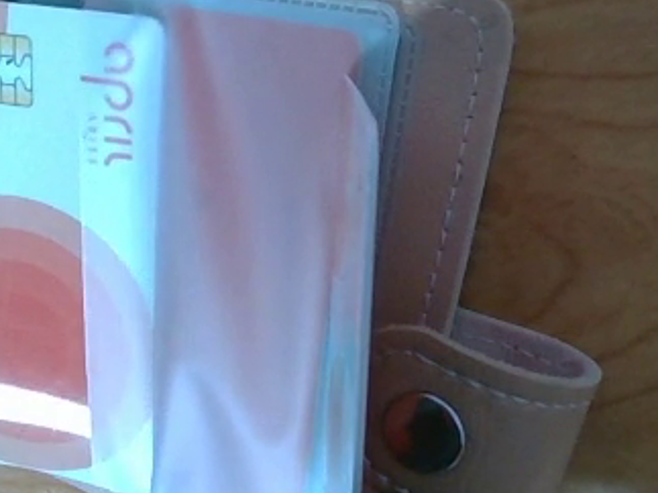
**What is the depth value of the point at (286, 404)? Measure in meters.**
0.12 meters

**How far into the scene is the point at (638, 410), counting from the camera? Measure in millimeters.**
100 millimeters

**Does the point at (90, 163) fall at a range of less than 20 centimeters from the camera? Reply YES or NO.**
YES

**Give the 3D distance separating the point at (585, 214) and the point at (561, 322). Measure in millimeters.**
15 millimeters

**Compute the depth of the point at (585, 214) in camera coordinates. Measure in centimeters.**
10 centimeters

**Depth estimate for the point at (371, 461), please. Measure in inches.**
5 inches

